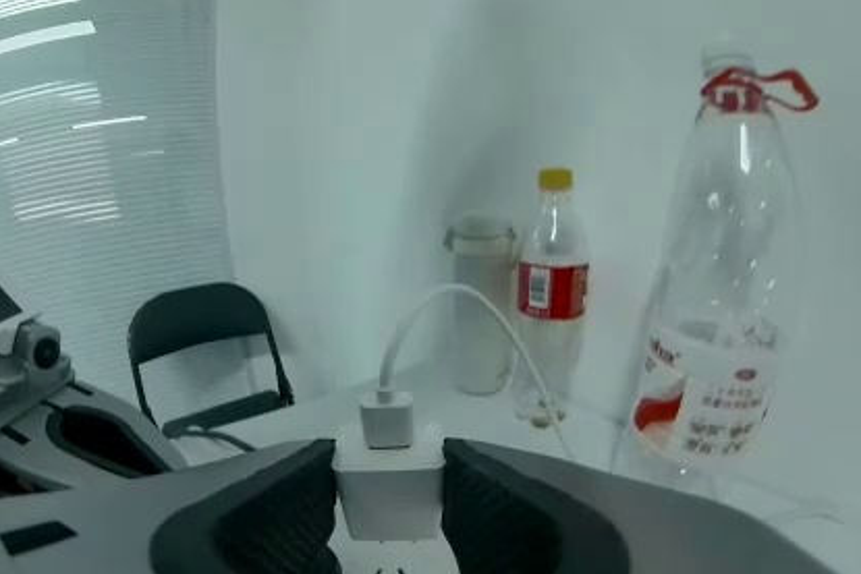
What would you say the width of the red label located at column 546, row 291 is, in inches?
I'd say 2.2 inches.
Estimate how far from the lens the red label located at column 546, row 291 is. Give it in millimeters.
Roughly 248 millimeters from the viewpoint.
